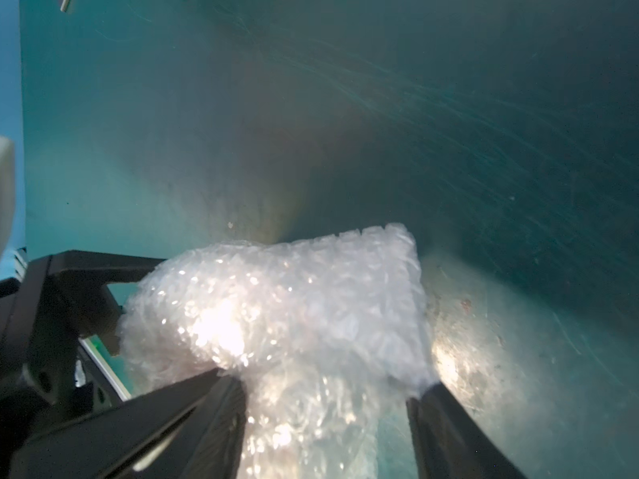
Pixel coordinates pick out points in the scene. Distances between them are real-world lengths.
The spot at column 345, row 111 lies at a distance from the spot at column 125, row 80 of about twenty-four centimetres.
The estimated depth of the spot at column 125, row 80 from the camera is twenty-five centimetres.
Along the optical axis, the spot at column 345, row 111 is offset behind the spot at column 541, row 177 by four centimetres.
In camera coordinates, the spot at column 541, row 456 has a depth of twelve centimetres.
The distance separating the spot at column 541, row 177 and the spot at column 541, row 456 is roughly twelve centimetres.
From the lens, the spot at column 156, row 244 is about twenty-five centimetres away.
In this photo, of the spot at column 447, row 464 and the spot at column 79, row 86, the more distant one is the spot at column 79, row 86.
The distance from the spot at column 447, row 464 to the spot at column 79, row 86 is forty-four centimetres.
